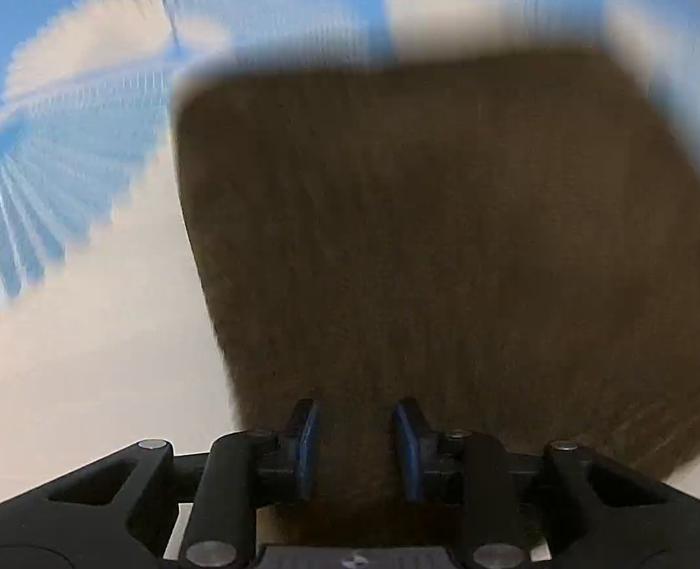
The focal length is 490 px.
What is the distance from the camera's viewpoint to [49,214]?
8.58 inches

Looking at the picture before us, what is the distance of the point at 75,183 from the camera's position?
0.229m

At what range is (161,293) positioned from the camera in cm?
20.9

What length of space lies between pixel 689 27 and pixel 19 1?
2.854 feet

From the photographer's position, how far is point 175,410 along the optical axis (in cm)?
18.4

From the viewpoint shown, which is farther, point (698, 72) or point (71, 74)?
point (698, 72)

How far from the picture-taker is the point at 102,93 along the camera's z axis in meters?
0.265

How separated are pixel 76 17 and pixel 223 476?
0.387m

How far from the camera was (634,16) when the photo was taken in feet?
1.610

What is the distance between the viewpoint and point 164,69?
0.929 ft

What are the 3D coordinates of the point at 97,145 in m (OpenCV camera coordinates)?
(-0.145, -0.080, 0.244)

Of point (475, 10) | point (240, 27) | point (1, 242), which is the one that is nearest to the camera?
point (1, 242)

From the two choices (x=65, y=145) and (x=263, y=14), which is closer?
(x=65, y=145)

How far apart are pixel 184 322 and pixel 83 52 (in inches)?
9.09

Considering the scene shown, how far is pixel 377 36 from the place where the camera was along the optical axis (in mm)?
334

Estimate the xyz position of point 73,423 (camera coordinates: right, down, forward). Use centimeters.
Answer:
(-11.5, 5.7, 17.3)

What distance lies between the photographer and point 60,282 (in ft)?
0.661

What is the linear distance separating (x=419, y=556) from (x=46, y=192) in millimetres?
255

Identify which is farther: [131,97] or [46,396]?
[131,97]

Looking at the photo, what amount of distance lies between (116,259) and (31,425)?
0.088m

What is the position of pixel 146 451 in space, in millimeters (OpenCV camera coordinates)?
(-43, 35, 91)

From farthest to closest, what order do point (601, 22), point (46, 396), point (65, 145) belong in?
point (601, 22) → point (65, 145) → point (46, 396)

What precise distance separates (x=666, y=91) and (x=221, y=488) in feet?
1.745
